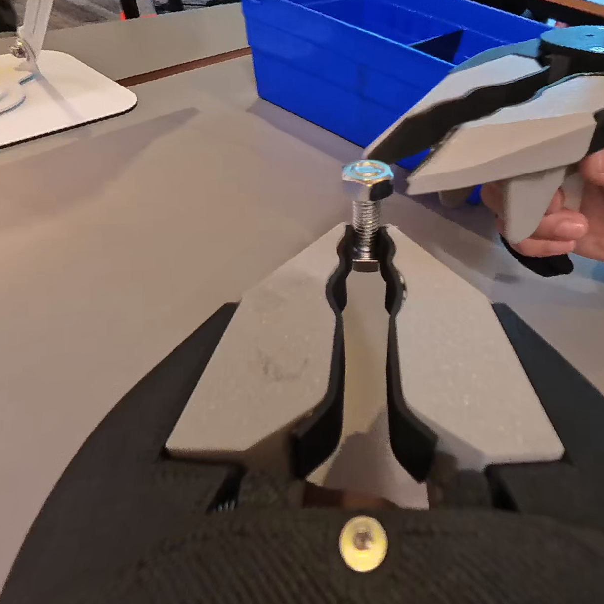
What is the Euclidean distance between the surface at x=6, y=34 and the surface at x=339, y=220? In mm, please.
2779 mm

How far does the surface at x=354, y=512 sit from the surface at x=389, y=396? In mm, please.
24 mm

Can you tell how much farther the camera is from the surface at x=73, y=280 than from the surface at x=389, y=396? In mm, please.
183 mm

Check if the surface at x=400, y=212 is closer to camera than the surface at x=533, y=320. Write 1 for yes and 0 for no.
0

